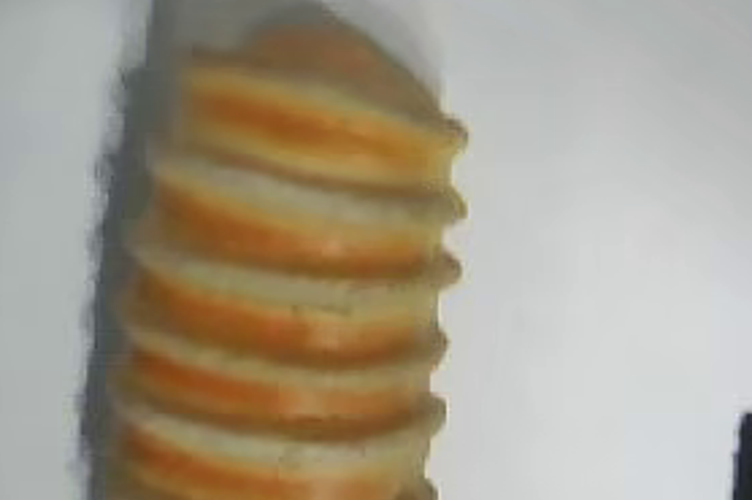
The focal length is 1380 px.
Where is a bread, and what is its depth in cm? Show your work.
Location: (277, 460)
Opposite edges: (115, 375), (441, 409)
Apparent span = sqrt((441 - 115)**2 + (409 - 375)**2) = 328 px
True span ~ 5.0 cm
Depth = focal length * true span / apparent span = 1380 * 5.0 / 328 = 21.0 cm
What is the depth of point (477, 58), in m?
0.22
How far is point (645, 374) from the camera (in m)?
0.24
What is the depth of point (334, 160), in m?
0.20
